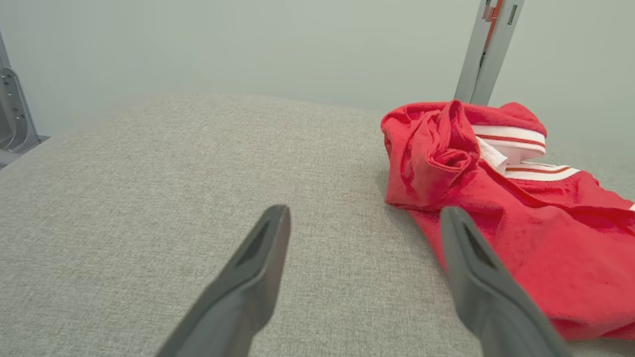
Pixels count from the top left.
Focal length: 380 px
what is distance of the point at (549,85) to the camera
Relative to the camera, the point at (549,85) sits at a depth of 739mm.

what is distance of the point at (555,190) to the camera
Relative to the camera, the point at (555,190) sits at a depth of 325mm.

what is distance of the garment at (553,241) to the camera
Relative to the camera, the garment at (553,241) sits at a depth of 210mm.

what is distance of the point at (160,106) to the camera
Relative to the camera, the point at (160,106) sits at a depth of 458mm.

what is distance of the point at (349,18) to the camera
Relative to the camera, the point at (349,18) sits at a depth of 728mm.

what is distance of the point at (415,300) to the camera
Relative to the camera, the point at (415,300) sits at a depth of 227mm.

